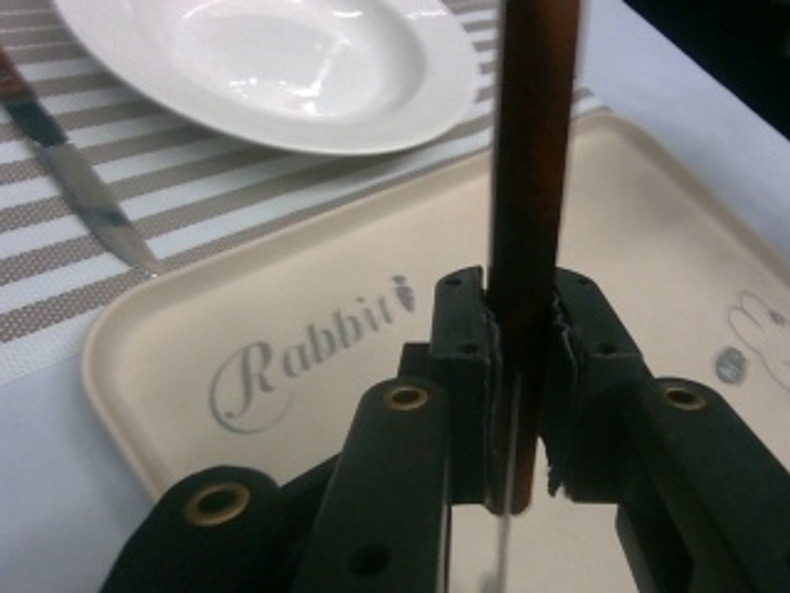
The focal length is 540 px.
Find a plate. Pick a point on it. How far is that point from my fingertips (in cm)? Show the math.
Where the fingertips would meet: pixel (507, 333), depth ≈ 11.4 cm
Plate: pixel (336, 77), depth ≈ 31.2 cm
Forward = object depth − fingertip depth = 31.2 − 11.4 = 19.8 cm
Right of the fingertips ≈ -8.3 cm
Down from the fingertips ≈ -13.6 cm
Distance = √(forward² + right² + down²) = √(19.8² + (-8.3)² + (-13.6)²) = 25.4 cm
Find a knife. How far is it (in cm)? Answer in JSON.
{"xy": [90, 198], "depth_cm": 21.7}
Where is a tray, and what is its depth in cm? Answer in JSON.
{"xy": [238, 352], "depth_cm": 20.5}
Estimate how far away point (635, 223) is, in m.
0.351
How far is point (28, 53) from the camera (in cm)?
24.7
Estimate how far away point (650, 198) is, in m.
0.374
